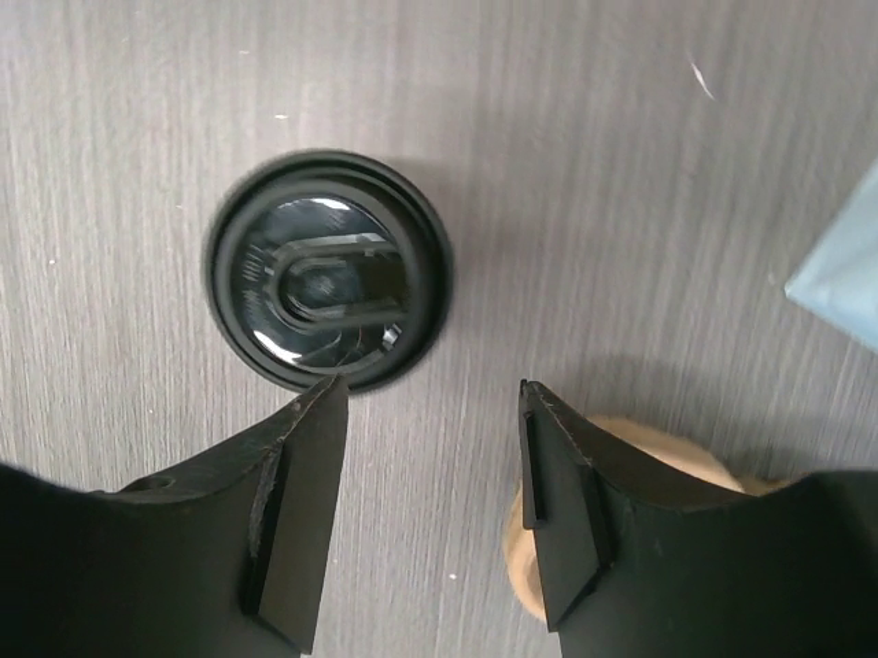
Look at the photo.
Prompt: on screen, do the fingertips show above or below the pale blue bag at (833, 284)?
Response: The fingertips appear below the pale blue bag at (833, 284) in the frame.

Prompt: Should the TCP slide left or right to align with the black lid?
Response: Going by the photo, left.

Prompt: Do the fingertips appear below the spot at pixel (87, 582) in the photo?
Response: No.

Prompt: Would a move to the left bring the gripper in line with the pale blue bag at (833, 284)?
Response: no

